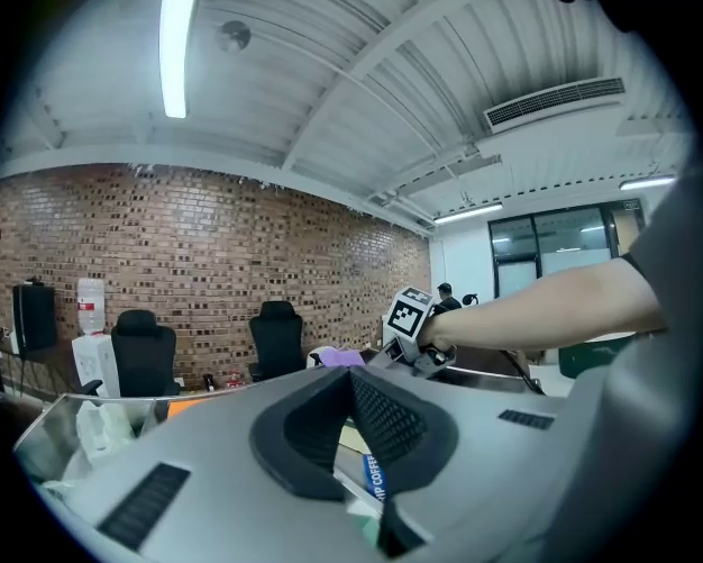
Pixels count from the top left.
1. how far past the surface at [236, 303] is the surface at [281, 268], depth-wise
0.36 metres
2. Using depth, how far is the cloth at [341, 359] from the surface at [372, 229]?
3.01 metres
3. Need depth of the cloth at [341, 359] from the camera.
0.47 metres
4. How far back from the lens is the surface at [372, 229]?
3.19 metres
5. how far away is the surface at [321, 290] from the camera in this shot
2.40 metres
6. Estimate the true distance between the surface at [357, 309] and the surface at [244, 203].
2.27 metres
